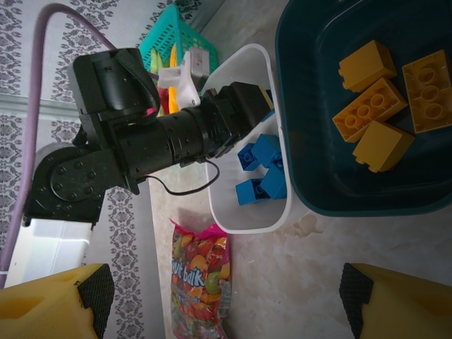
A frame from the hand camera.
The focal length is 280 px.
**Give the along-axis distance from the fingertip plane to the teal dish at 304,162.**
about 224 mm

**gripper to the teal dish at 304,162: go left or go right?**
right

